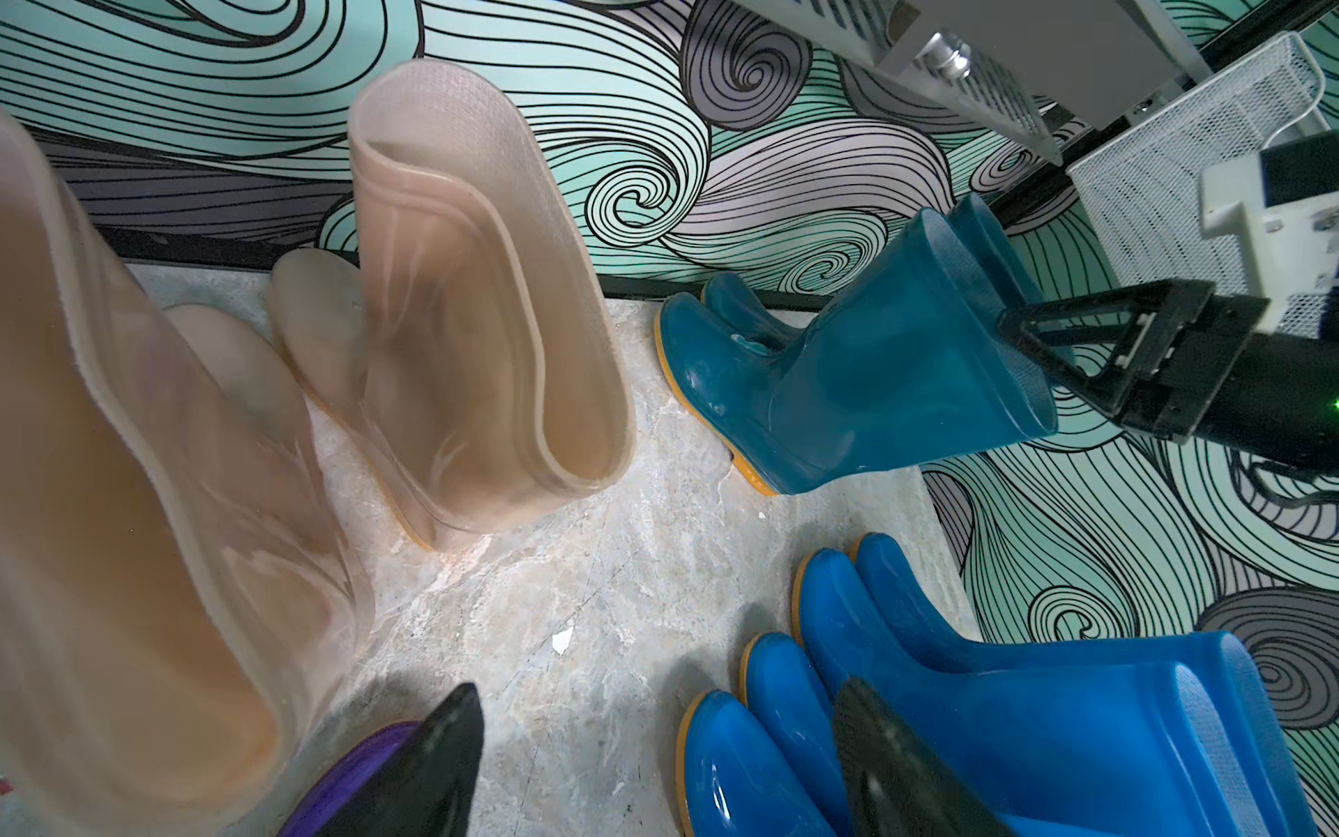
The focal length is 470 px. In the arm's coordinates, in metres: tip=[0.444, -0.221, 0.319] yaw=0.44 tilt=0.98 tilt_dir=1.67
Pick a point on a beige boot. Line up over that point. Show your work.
Beige boot: pixel (471, 286)
Spot straight below the gripper: (472, 670)
Gap right in the picture: about -0.049 m
Gap up in the picture: about 0.123 m
Picture right, in the arm's axes = (cos(yaw), sin(yaw)) = (cos(0.44), sin(0.44)) = (0.905, 0.426)
Picture up, in the arm's axes = (-sin(yaw), cos(yaw)) = (-0.426, 0.905)
Move = gap right * picture right + gap up * picture up = -0.049 * (0.905, 0.426) + 0.123 * (-0.426, 0.905) = (-0.097, 0.090) m
Goal = tip + move = (0.444, -0.221) + (-0.097, 0.090) = (0.347, -0.131) m
Length of the move = sqrt((-0.097)^2 + 0.090^2) = 0.132 m
Lined up already (within 0.02 m)? 0.132 >= 0.02, so no
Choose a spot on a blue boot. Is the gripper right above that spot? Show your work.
Blue boot: pixel (895, 388)
Spot straight below the gripper: (472, 670)
Gap right in the picture: about 0.253 m
Gap up in the picture: about 0.181 m
Picture right, in the arm's axes = (cos(yaw), sin(yaw)) = (cos(0.44), sin(0.44)) = (0.905, 0.426)
Picture up, in the arm's axes = (-sin(yaw), cos(yaw)) = (-0.426, 0.905)
Move = gap right * picture right + gap up * picture up = 0.253 * (0.905, 0.426) + 0.181 * (-0.426, 0.905) = (0.152, 0.272) m
Goal = tip + move = (0.444, -0.221) + (0.152, 0.272) = (0.596, 0.051) m
Length of the move = sqrt(0.152^2 + 0.272^2) = 0.312 m
Lined up (within 0.02 m)? 0.312 >= 0.02, so no
